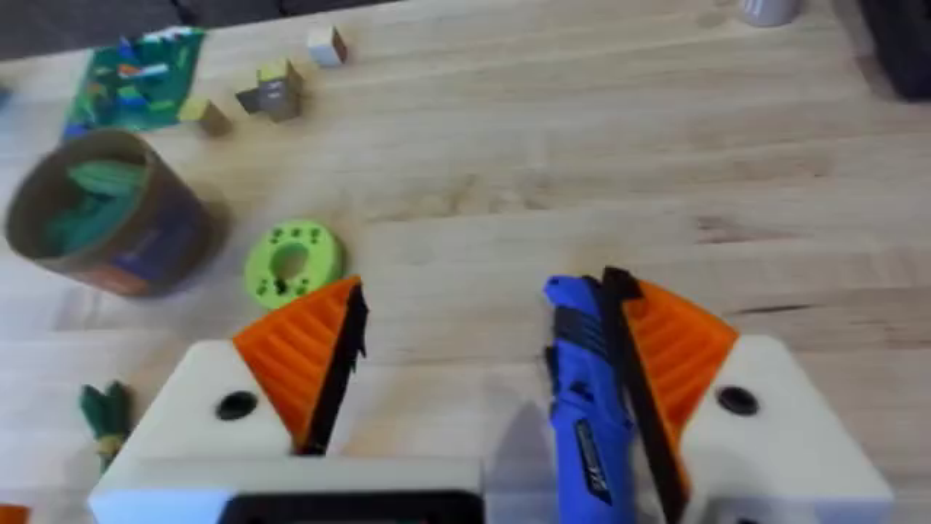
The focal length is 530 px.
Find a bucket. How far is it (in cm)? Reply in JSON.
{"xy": [137, 256], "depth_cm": 45.6}
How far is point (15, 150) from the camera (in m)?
0.660
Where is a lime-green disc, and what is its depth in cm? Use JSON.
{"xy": [296, 256], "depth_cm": 49.8}
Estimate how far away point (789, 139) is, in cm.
46.6
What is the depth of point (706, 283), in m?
0.421
